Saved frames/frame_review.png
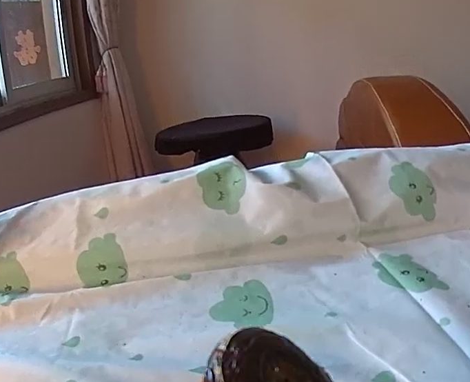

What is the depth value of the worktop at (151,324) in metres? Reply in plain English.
Relative to the camera, the worktop at (151,324) sits at a depth of 0.27 metres.

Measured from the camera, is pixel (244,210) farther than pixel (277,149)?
No.

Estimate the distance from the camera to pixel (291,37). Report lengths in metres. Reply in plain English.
The camera's distance to pixel (291,37) comes out to 2.32 metres.

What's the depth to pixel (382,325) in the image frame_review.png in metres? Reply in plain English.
As far as I can tell, pixel (382,325) in the image frame_review.png is 0.24 metres from the camera.

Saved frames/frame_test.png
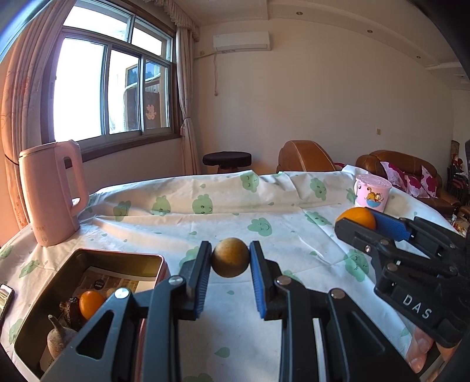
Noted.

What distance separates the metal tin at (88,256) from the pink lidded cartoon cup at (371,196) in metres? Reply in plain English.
The distance from the metal tin at (88,256) to the pink lidded cartoon cup at (371,196) is 0.55 metres.

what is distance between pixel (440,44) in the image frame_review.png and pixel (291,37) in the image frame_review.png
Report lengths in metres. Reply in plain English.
Between pixel (440,44) in the image frame_review.png and pixel (291,37) in the image frame_review.png, the distance is 0.86 metres.

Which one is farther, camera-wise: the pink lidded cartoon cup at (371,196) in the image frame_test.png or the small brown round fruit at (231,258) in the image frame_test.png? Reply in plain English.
Between the pink lidded cartoon cup at (371,196) in the image frame_test.png and the small brown round fruit at (231,258) in the image frame_test.png, the object deeper in the scene is the pink lidded cartoon cup.

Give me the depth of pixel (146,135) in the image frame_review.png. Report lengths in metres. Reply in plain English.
The scene depth at pixel (146,135) in the image frame_review.png is 2.51 metres.

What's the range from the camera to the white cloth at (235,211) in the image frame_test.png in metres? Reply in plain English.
The camera's distance to the white cloth at (235,211) in the image frame_test.png comes out to 0.38 metres.

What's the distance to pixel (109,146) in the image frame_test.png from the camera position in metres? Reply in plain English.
The distance from the camera to pixel (109,146) in the image frame_test.png is 1.12 metres.

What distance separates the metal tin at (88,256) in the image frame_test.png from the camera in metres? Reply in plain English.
The distance between the lens and the metal tin at (88,256) in the image frame_test.png is 0.19 metres.

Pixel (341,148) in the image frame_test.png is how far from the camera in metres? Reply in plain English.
The distance between the lens and pixel (341,148) in the image frame_test.png is 2.15 metres.

